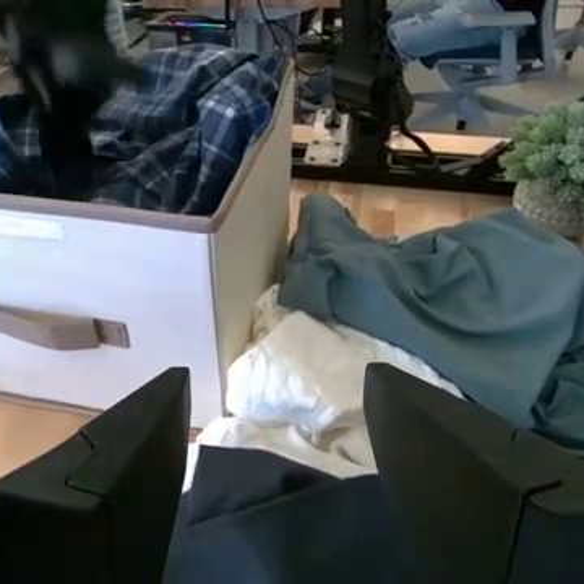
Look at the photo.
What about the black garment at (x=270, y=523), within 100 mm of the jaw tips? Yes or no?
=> No
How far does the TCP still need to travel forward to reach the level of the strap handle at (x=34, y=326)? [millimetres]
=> I'd say 247 mm.
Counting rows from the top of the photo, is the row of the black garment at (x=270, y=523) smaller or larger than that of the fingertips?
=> The row number is larger for the black garment at (x=270, y=523).
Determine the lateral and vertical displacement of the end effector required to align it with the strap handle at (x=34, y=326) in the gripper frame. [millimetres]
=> The in-plane displacement from the gripper axis to the strap handle at (x=34, y=326) amounts to 146 mm to the left and 92 mm down.
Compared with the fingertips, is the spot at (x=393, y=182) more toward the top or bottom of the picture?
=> The spot at (x=393, y=182) is nearer the top of the picture than the fingertips.
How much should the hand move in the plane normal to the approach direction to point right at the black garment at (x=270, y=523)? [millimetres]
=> You'd move 14 mm to the right and 158 mm down.
